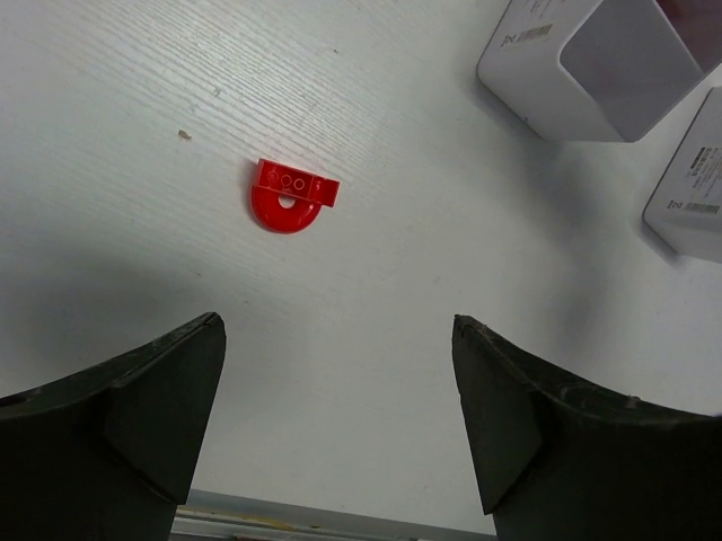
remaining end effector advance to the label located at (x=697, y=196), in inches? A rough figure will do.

8in

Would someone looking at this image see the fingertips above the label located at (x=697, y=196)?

no

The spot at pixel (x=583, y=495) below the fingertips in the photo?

yes

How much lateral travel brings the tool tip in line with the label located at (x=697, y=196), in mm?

right: 304mm

